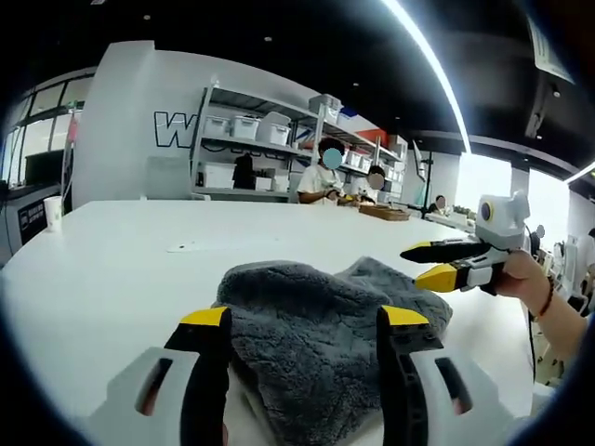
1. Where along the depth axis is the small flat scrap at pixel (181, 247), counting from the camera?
It's about 332mm away.
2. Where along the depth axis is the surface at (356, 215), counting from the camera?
It's about 1138mm away.
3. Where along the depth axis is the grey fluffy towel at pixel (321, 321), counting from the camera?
It's about 144mm away.
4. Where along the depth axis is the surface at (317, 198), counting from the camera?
It's about 1553mm away.
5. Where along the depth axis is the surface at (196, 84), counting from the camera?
It's about 1825mm away.
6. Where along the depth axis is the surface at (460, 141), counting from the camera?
It's about 3656mm away.
